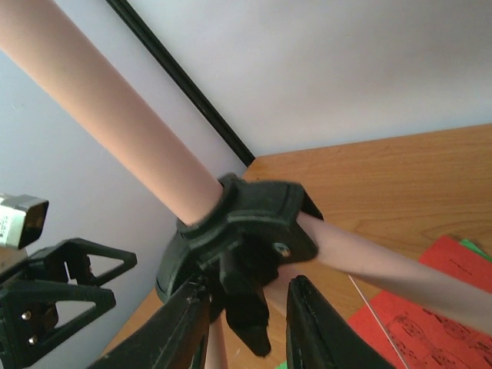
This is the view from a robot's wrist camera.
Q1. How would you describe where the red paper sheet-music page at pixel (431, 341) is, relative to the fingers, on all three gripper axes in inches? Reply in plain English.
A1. For the jaws to reach the red paper sheet-music page at pixel (431, 341), they need to travel 6.6 inches right, 7.1 inches down and 4.2 inches forward.

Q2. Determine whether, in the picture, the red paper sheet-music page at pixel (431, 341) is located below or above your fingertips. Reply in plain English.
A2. The red paper sheet-music page at pixel (431, 341) appears below the fingertips in the picture.

